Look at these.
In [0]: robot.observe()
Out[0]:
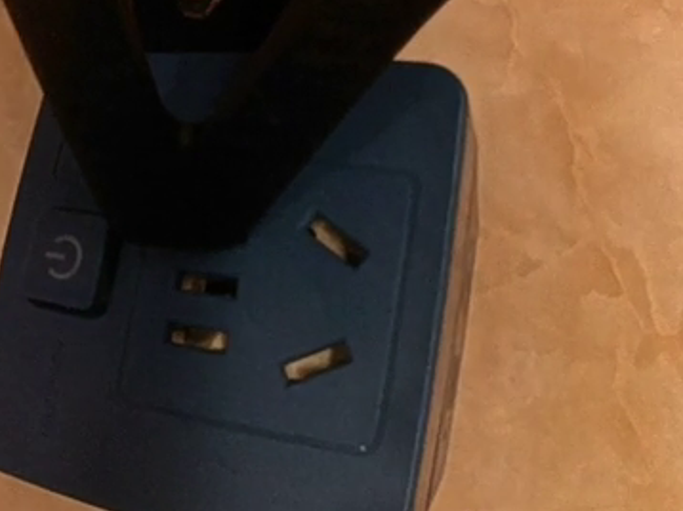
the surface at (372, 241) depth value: 7 centimetres
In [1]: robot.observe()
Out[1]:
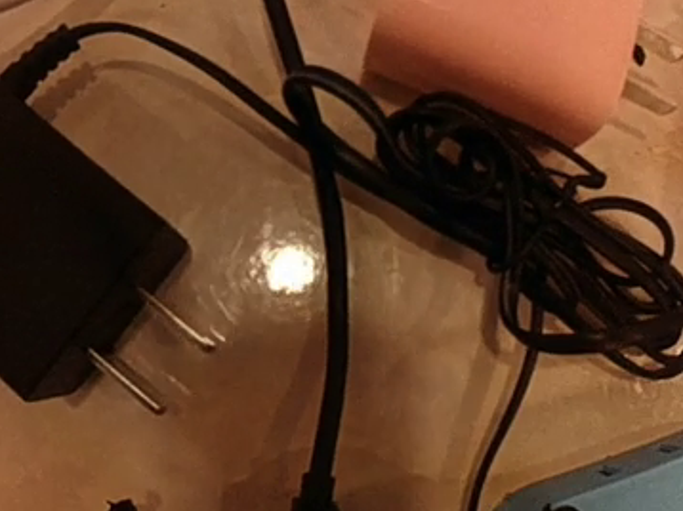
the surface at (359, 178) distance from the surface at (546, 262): 3 centimetres
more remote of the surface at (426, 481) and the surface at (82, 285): the surface at (426, 481)
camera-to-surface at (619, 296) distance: 11 centimetres
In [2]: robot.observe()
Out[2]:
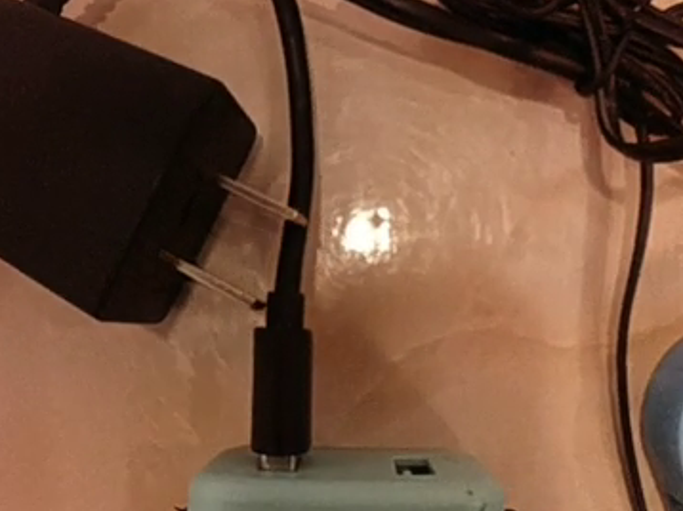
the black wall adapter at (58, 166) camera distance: 8 centimetres
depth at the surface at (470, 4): 10 centimetres
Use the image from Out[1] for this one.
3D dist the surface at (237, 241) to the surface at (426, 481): 5 centimetres
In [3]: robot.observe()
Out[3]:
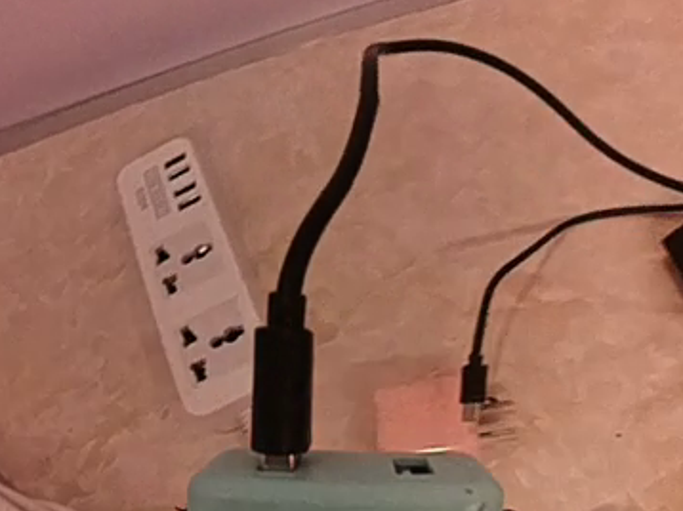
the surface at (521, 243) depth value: 33 centimetres
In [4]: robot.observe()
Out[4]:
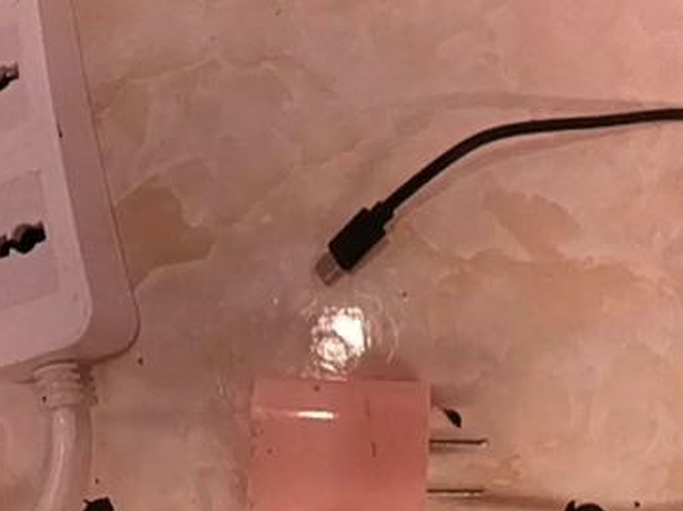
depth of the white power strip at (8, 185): 17 centimetres
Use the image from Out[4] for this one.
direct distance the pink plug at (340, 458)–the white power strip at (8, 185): 11 centimetres
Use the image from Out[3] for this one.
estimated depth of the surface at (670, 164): 33 centimetres
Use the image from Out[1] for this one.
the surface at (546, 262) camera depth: 11 centimetres
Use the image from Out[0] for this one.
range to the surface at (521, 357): 15 centimetres
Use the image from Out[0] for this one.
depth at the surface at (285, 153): 7 centimetres
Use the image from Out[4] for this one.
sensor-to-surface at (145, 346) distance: 19 centimetres
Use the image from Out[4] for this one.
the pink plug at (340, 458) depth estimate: 15 centimetres
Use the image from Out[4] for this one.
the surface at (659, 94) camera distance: 19 centimetres
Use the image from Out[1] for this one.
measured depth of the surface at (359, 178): 11 centimetres
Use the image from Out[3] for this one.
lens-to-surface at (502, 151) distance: 35 centimetres
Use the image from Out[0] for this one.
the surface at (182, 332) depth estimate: 8 centimetres
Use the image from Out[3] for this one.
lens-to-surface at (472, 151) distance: 36 centimetres
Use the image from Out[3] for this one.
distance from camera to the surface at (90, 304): 37 centimetres
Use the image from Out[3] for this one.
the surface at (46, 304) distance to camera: 38 centimetres
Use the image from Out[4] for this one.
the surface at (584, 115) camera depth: 19 centimetres
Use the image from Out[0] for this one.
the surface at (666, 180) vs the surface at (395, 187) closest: the surface at (395, 187)
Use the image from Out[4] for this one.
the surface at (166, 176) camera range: 20 centimetres
